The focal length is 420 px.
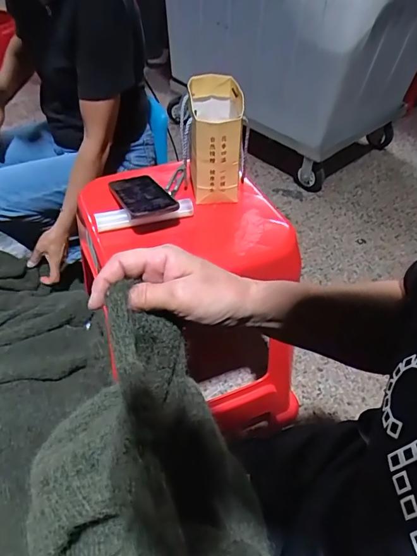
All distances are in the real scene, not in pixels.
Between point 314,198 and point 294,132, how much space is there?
31.1 centimetres

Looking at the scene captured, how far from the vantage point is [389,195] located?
1621 mm

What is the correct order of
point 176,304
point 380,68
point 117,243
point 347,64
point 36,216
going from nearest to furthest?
point 176,304, point 117,243, point 36,216, point 347,64, point 380,68

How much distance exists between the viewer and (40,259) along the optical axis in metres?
0.979

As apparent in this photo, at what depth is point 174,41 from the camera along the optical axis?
1.758 metres

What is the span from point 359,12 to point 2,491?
4.447 ft

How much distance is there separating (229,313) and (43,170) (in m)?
0.833

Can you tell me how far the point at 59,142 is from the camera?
1077mm

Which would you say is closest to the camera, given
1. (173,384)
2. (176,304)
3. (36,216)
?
(176,304)

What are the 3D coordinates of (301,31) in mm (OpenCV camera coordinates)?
(281, -741, 1261)

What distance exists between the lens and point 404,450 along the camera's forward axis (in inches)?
9.13

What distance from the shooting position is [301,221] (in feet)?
5.029

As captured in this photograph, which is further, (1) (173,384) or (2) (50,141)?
(2) (50,141)

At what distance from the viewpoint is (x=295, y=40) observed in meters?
1.280

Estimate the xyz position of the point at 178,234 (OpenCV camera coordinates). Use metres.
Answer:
(-0.048, -0.070, 0.666)

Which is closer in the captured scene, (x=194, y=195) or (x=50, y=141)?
(x=194, y=195)

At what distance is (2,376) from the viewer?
65.2 cm

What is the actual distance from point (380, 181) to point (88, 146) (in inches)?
49.03

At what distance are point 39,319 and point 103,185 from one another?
0.866ft

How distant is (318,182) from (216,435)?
1358mm

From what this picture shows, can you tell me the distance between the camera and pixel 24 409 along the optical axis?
63.7cm

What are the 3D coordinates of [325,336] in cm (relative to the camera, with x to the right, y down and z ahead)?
(10.3, 5.1, 36.8)
